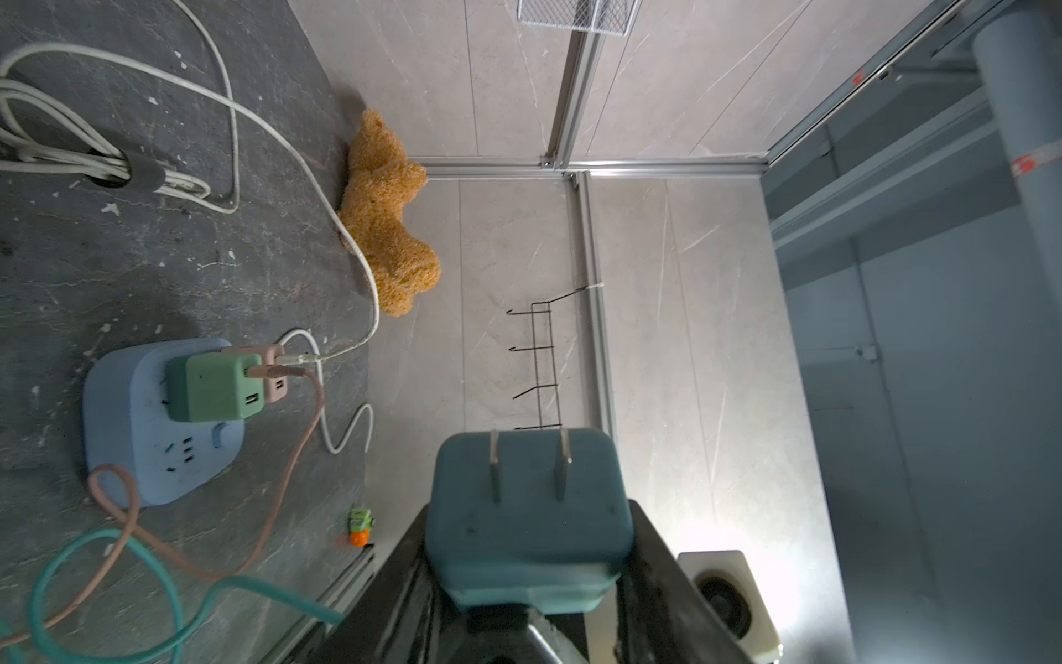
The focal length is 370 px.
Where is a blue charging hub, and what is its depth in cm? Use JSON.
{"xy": [171, 452], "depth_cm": 24.2}
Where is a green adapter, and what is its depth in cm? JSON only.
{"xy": [212, 393], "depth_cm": 24.1}
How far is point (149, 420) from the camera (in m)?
0.228
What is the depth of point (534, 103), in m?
0.705
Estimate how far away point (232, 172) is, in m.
0.355
